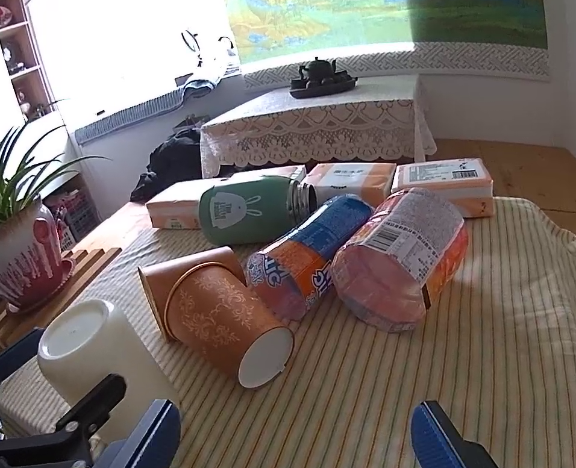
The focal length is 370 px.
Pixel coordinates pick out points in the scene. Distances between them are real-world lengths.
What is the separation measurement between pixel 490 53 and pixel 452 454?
173.1 centimetres

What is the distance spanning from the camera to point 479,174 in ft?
1.225

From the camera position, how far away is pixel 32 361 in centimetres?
33.7

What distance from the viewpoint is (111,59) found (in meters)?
2.620

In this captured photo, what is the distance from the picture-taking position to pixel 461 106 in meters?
1.501

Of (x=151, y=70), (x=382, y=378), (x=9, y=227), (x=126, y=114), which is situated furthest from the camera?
(x=151, y=70)

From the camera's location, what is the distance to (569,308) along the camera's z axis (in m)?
0.240

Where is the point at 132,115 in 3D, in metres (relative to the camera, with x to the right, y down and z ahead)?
(-0.944, -0.769, 2.095)

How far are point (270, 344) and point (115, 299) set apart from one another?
258 mm

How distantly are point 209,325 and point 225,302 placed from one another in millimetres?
20

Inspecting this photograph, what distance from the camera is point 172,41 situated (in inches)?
95.41

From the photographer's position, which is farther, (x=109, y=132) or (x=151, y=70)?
(x=151, y=70)

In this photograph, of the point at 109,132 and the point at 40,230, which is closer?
the point at 40,230

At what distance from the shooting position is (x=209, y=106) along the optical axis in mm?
1912

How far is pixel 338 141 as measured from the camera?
109.7 cm

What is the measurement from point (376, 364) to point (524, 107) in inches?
65.31

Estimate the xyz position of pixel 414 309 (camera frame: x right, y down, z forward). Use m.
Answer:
(0.088, 0.050, 0.245)

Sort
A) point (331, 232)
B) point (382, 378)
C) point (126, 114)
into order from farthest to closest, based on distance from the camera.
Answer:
point (126, 114) > point (331, 232) > point (382, 378)

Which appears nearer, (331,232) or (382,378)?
(382,378)

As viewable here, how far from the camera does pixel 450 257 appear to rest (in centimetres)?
26.4

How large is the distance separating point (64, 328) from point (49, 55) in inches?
113.16

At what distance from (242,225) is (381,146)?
0.766 meters

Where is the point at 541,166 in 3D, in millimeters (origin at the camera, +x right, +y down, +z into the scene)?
(987, -317, 1217)
